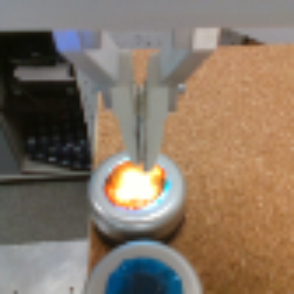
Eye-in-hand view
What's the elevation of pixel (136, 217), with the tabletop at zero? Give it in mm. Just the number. 36
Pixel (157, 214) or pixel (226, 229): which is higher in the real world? pixel (157, 214)
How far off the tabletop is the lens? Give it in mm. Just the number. 242
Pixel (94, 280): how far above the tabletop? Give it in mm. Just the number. 39
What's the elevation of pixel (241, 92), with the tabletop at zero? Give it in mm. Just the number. 0
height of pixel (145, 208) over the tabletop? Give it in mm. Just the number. 37
